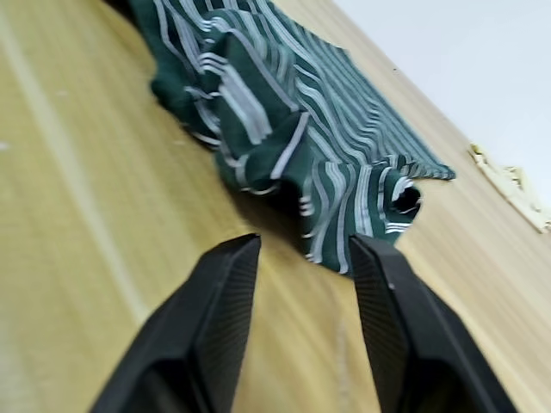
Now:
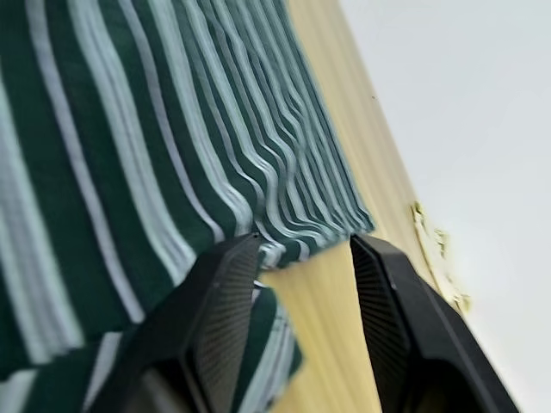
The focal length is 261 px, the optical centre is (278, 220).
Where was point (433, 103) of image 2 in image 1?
[455, 28]
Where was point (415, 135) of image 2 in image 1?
[449, 63]
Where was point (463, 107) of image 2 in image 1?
[485, 18]
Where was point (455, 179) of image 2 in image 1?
[506, 86]
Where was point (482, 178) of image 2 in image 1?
[532, 74]
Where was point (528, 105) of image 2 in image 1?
out of view
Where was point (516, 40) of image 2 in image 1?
out of view
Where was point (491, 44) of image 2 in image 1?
out of view
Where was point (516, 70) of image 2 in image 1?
out of view
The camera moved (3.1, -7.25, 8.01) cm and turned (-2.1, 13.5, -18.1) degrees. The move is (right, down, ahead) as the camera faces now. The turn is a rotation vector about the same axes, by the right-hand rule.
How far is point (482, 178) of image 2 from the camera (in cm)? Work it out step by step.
Match in image 1: (532, 74)
Lens distortion: too large to triangulate
Depth by eye: about 52.0 cm
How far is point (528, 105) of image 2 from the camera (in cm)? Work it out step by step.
Match in image 1: out of view, so can't triangulate
Depth by eye: about 46.6 cm
